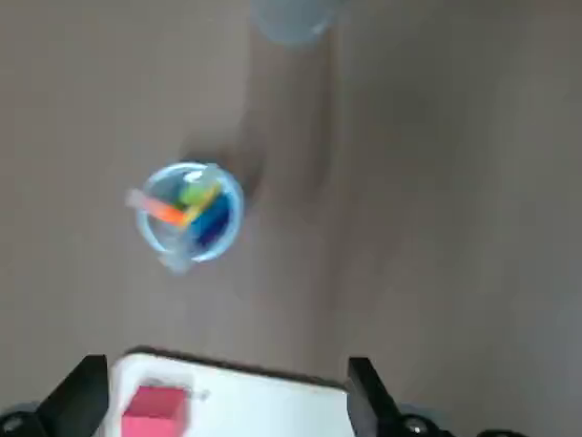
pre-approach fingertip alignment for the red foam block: left by 10.1 centimeters and down by 18.5 centimeters
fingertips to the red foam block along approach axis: 26.4 centimeters
